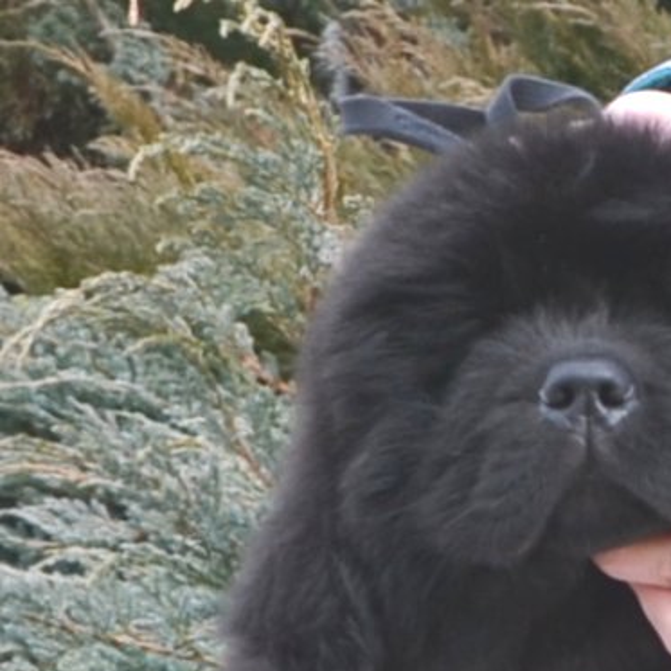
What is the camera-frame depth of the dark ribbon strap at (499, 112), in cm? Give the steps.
Edge pixels: (342, 130), (597, 99)
Real size parallel to the image plane ≈ 10.0 cm
Size in pixels = √((597 - 342)² + (130 - 99)²) = 257 px
Focal length ≈ 10140 px
Depth = focal length · real size / size in pixels = 10140 · 10.0 / 257 = 394.6 cm
